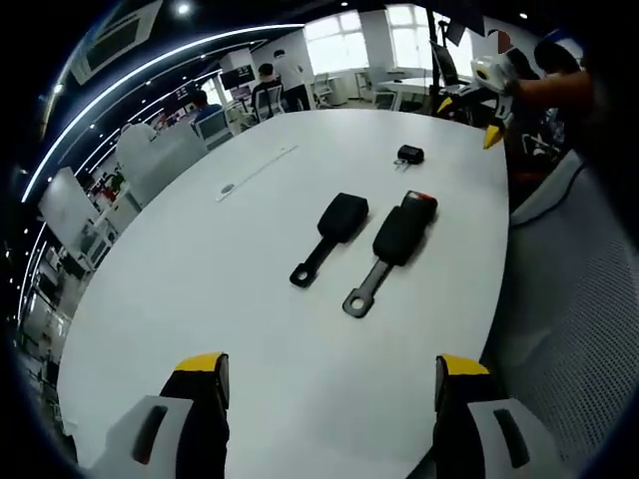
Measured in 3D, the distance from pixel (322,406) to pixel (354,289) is 135 millimeters.
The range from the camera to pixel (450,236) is 264 millimeters.
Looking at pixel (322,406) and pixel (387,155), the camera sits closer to pixel (322,406).
